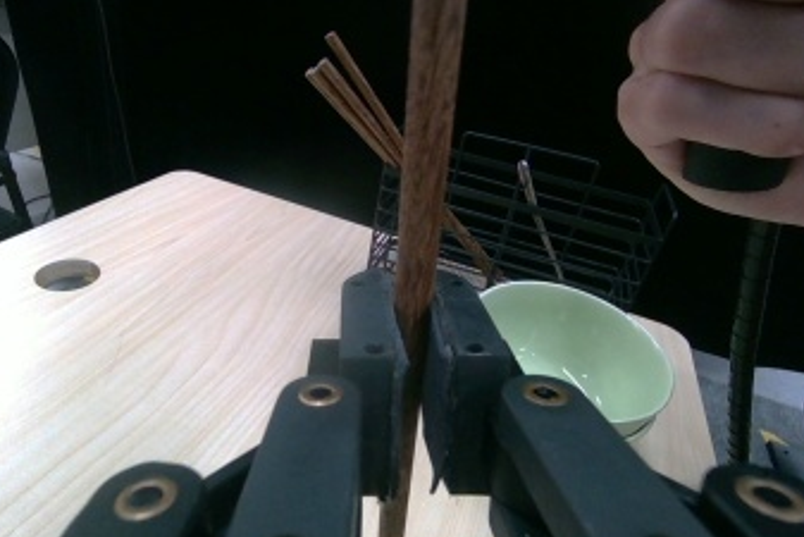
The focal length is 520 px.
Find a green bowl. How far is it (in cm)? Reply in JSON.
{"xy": [576, 340], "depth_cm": 35.7}
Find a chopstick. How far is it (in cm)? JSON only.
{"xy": [361, 110], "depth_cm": 35.4}
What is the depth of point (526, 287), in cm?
35.6
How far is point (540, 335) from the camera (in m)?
0.363
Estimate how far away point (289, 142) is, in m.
1.259
